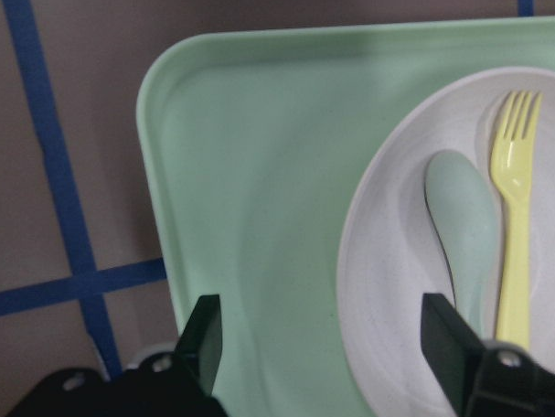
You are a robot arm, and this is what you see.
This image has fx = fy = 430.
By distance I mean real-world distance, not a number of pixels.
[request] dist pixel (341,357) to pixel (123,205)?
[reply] 4.9 inches
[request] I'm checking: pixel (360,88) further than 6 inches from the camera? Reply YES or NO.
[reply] YES
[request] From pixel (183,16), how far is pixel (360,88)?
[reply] 3.4 inches
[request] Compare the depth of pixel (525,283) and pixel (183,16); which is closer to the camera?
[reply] pixel (183,16)
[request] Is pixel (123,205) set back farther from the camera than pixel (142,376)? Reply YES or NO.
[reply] YES
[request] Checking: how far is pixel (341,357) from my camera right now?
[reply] 8.2 inches
